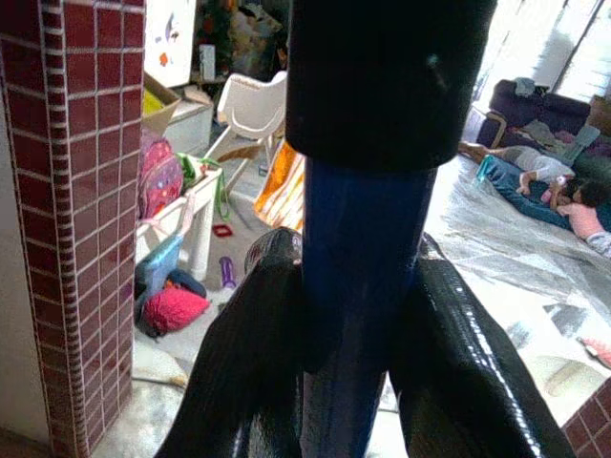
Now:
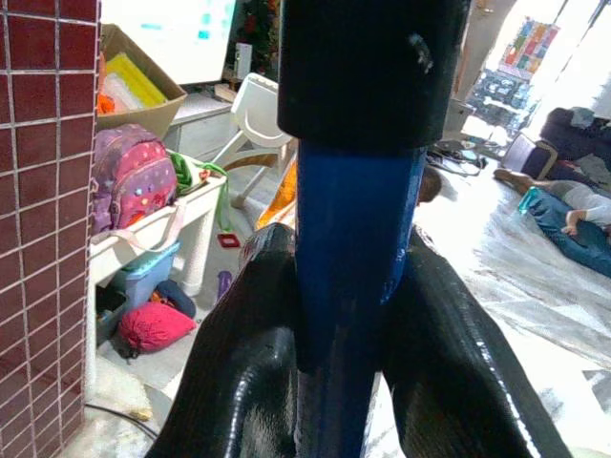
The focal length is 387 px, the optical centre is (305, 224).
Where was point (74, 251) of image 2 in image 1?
[128, 234]
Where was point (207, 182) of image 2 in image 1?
[206, 175]
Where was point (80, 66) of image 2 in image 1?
[134, 82]
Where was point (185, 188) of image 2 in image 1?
[190, 181]
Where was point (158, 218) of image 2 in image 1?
[175, 207]
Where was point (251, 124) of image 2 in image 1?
[238, 120]
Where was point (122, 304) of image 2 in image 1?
[142, 293]
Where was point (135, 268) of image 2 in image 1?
[152, 258]
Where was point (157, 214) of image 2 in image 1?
[173, 204]
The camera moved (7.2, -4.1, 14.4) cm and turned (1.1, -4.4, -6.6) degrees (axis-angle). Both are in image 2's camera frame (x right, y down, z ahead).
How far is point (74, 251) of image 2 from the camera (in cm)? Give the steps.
In image 1: (128, 234)
Lens distortion: small
Without the rotation = (128, 234) rotated by (-1.1, 4.4, 6.6) degrees = (162, 223)
Parallax in x = 162 − 74 = 88 px
Pixels from centre = 162 − 305 = -143 px
Depth = (focal length × move right − pixels from centre × move ahead) / parallax = (387 × 7.2 − (-143) × 14.4) / 88 = (2786.4 − (-2059.2)) / 88 = 4845.6 / 88 = 55.1 cm
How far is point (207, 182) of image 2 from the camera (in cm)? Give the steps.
In image 1: (206, 175)
Lens distortion: small
Without the rotation = (206, 175) rotated by (-1.1, 4.4, 6.6) degrees = (243, 174)
Parallax in x = 243 − 207 = 36 px
Pixels from centre = 243 − 305 = -62 px
Depth = (focal length × move right − pixels from centre × move ahead) / parallax = (387 × 7.2 − (-62) × 14.4) / 36 = (2786.4 − (-892.8)) / 36 = 3679.2 / 36 = 102.2 cm
